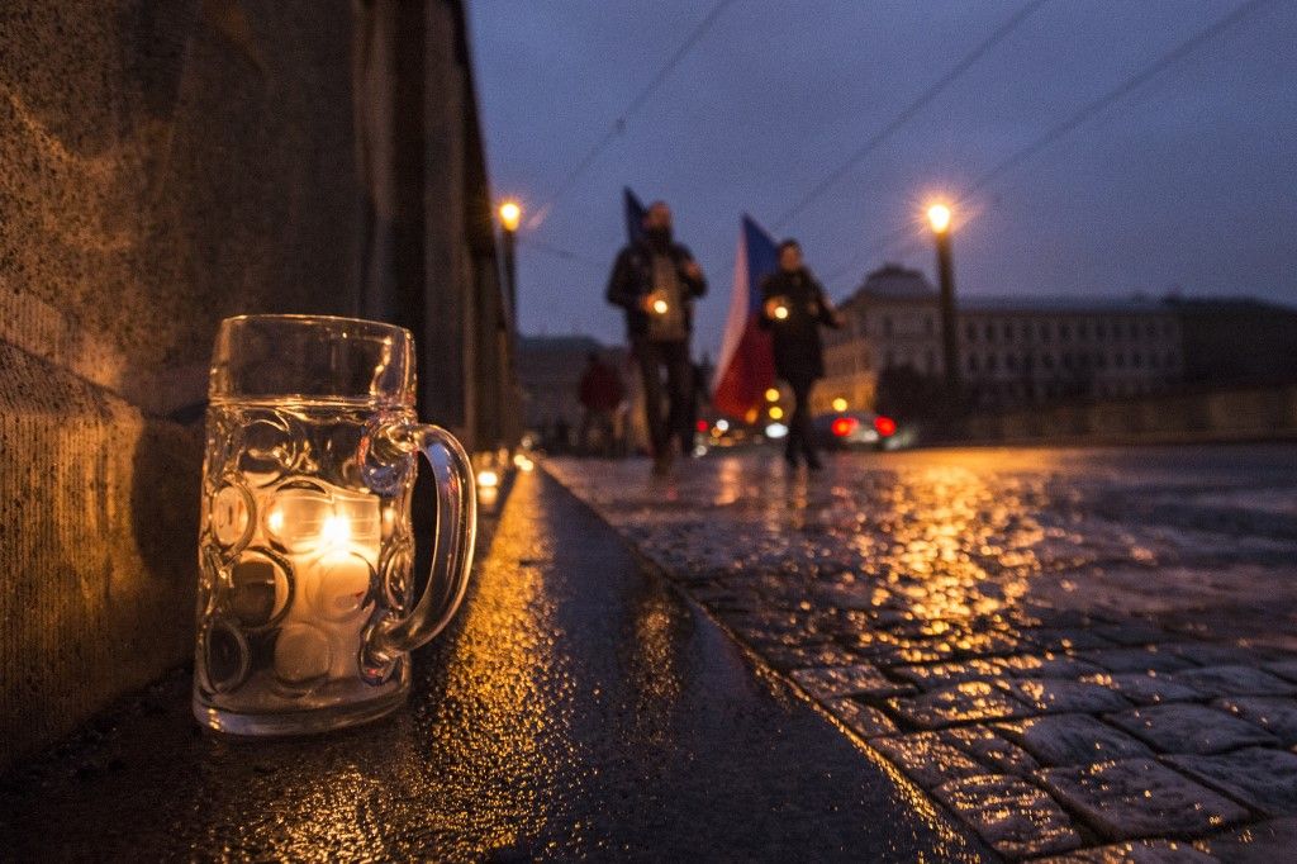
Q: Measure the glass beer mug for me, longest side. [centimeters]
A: 19.5cm.
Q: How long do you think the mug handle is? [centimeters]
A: 11.6cm.
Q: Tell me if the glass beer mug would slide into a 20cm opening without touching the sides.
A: Yes.
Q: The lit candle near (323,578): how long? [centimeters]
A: 9.3cm.
